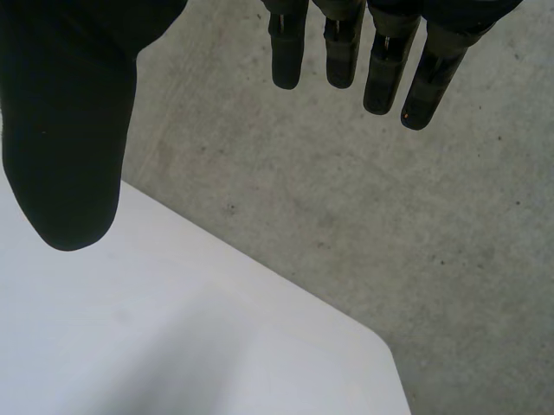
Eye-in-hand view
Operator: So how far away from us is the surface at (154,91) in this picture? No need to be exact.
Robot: About 69 cm.
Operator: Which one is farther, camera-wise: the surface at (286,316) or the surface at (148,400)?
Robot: The surface at (286,316).
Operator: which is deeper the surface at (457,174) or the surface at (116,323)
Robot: The surface at (457,174).
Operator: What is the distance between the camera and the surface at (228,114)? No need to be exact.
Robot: About 68 cm.
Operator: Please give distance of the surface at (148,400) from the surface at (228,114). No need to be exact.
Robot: About 51 cm.
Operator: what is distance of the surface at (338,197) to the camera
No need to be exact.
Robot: About 69 cm.
